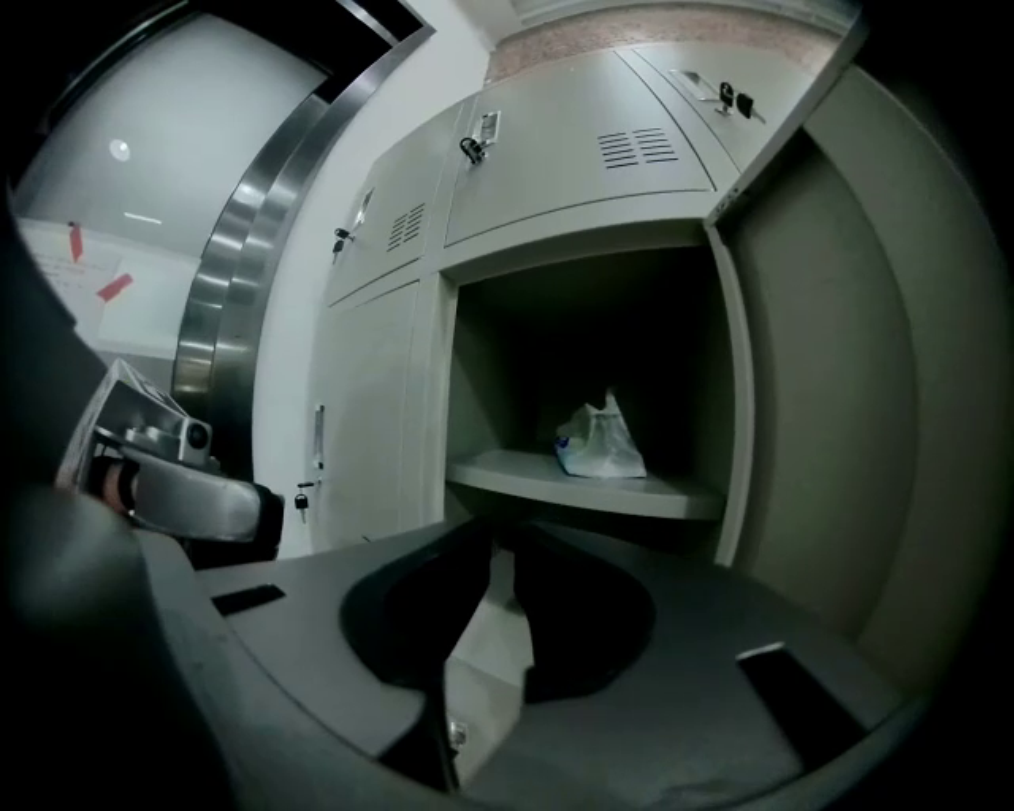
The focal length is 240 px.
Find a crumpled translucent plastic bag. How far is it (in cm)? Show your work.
Pixel: (602, 444)
Opposite edges: (560, 462), (628, 432)
Size in pixels = sqrt((628 - 560)^2 + (462 - 432)^2) = 74 px
Physical size ≈ 8.1 cm
Distance from the camera = focal length * physical size / size in pixels = 240 * 8.1 / 74 = 26.3 cm
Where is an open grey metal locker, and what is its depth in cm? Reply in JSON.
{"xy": [569, 244], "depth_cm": 18.0}
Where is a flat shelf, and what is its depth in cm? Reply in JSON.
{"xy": [522, 474], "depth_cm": 24.8}
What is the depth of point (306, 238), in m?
0.356
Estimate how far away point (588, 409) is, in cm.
26.5
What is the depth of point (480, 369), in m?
0.353
